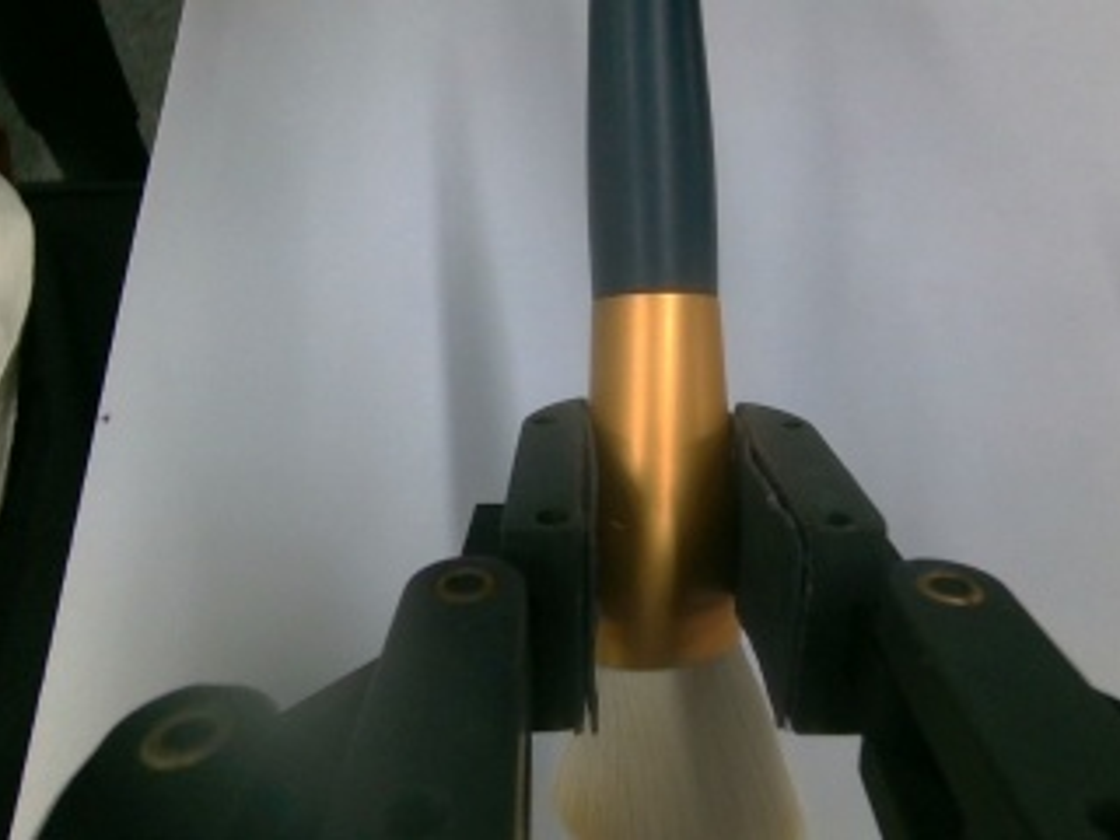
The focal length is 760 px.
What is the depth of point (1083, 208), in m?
0.239
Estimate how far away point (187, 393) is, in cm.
19.5
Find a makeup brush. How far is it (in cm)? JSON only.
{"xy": [673, 775], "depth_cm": 7.6}
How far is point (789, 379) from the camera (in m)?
0.210
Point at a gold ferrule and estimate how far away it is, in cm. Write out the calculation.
Location: (659, 400)
Edges: (658, 294), (669, 665)
Span in the image = √((669 − 658)² + (665 − 294)²) = 371 px
Actual span ≈ 4.0 cm
Depth = focal length × actual span / span in the image = 760 × 4.0 / 371 = 8.2 cm
